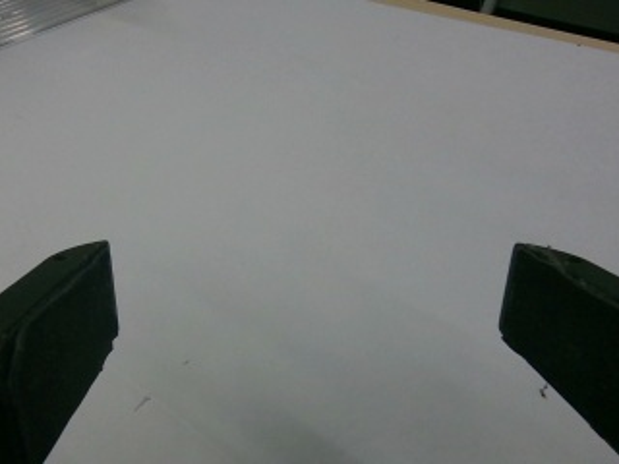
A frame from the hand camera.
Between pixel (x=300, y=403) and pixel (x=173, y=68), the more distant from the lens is pixel (x=173, y=68).
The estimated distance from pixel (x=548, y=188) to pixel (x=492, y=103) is 3.2 in.
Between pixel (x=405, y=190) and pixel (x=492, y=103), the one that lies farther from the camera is pixel (x=492, y=103).
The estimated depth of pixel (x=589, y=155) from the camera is 9.8 in.
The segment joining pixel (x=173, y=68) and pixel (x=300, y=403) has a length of 9.7 in.
